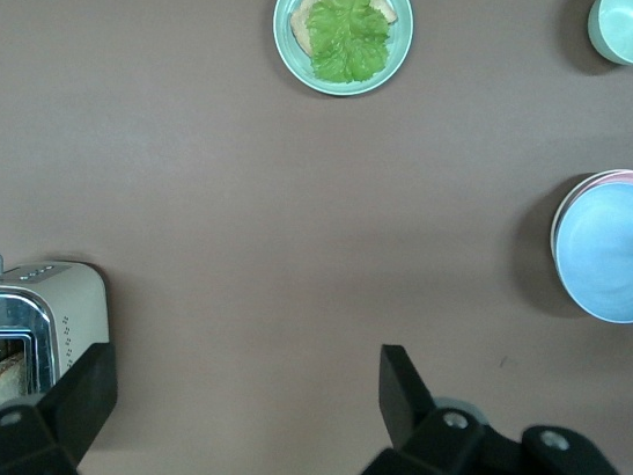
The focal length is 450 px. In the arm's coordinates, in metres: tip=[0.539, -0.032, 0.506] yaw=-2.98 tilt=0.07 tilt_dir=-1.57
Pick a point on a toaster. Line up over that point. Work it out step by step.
Toaster: pixel (38, 312)
Going straight down, the gripper lands at: (265, 238)
Error right in the image ≈ -0.253 m
Error up in the image ≈ -0.060 m
Image right, in the arm's axes = (cos(yaw), sin(yaw)) = (cos(-2.98), sin(-2.98)) = (-0.987, -0.161)
Image up, in the arm's axes = (-sin(yaw), cos(yaw)) = (0.161, -0.987)
Move = error right × image right + error up × image up = -0.253 × (-0.987, -0.161) + (-0.060) × (0.161, -0.987) = (0.240, 0.100) m
New position = tip + move = (0.539, -0.032) + (0.240, 0.100) = (0.779, 0.068) m
Length of the move = √(0.240² + 0.100²) = 0.260 m
Lined up to begin with (within 0.02 m)? 0.260 ≥ 0.02, so no
